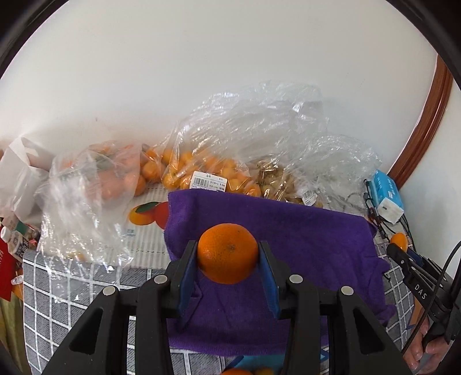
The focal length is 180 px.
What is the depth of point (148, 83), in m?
0.235
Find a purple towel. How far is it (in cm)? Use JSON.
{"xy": [327, 246], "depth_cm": 25.6}
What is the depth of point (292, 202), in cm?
28.1
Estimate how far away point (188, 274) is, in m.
0.082
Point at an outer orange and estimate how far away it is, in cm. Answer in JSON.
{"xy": [228, 254], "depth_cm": 10.1}
